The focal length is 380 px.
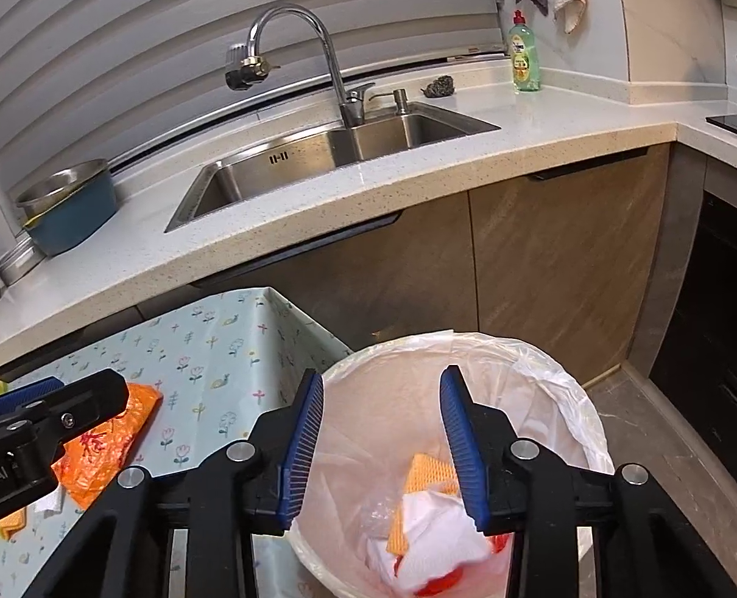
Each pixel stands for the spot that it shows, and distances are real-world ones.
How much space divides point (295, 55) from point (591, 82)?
29.82 inches

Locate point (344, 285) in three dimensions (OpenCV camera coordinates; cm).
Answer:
(-3.4, -2.0, 54.1)

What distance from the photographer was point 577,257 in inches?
24.98

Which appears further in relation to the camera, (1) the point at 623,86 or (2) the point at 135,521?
(1) the point at 623,86

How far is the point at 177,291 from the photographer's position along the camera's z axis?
46.5 centimetres

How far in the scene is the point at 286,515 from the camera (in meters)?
0.069

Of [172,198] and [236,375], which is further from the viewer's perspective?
[172,198]

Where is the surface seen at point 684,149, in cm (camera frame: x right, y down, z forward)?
(62.9, -29.3, 51.1)

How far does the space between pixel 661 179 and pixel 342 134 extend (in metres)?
0.741

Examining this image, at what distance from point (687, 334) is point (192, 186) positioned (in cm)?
119.3

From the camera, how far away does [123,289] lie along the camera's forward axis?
17.21 inches

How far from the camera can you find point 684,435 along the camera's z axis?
0.718 m

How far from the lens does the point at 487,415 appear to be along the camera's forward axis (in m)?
0.094

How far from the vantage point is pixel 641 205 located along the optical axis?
60.7 centimetres

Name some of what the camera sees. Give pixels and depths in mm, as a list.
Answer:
- flowered cloth (209, 347): 384 mm
- orange bag (105, 444): 263 mm
- white lined bin (562, 389): 268 mm

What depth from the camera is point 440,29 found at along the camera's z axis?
2.854ft

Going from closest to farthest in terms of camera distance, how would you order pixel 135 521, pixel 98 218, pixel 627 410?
pixel 135 521 < pixel 98 218 < pixel 627 410

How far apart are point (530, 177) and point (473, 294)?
0.702 feet
